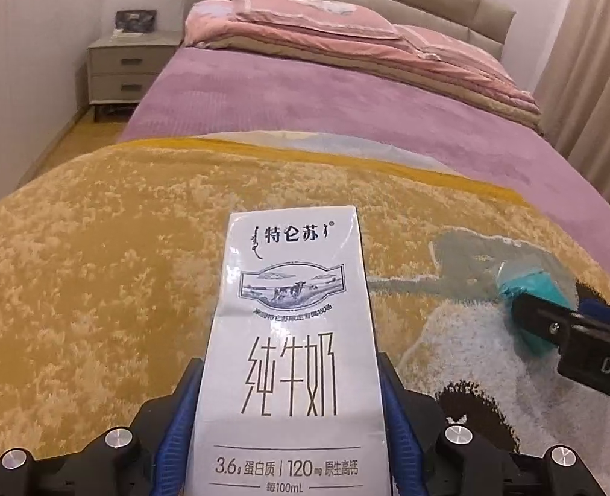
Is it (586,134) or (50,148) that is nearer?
(50,148)

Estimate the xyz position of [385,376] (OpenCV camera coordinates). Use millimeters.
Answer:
(24, 38, 104)

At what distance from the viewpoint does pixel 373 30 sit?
1.317 m

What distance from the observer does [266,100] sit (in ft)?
2.852

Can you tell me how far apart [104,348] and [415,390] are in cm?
13.5

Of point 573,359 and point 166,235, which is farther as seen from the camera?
point 166,235

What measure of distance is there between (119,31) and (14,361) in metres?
2.151

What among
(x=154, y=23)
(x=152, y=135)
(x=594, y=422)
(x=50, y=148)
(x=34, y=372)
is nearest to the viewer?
(x=34, y=372)

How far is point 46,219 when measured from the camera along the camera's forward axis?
172mm

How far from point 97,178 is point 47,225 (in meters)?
0.047

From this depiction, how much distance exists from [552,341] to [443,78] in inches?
61.38

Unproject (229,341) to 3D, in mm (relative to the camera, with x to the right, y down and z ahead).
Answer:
(-24, 30, 115)

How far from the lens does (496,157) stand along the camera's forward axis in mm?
1001

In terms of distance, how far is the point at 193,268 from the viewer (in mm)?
173

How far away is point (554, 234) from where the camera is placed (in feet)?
0.907

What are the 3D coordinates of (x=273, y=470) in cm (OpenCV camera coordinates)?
(-0.8, 5.7, 8.3)

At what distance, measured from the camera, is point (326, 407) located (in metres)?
0.096

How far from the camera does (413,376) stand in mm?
154

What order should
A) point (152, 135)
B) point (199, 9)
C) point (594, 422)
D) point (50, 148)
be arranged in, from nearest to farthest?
1. point (594, 422)
2. point (152, 135)
3. point (199, 9)
4. point (50, 148)

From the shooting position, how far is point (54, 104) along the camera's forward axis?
4.314ft

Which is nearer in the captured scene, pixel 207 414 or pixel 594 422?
pixel 207 414

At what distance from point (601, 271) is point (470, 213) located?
0.510 ft

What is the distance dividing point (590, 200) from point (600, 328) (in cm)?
134.9
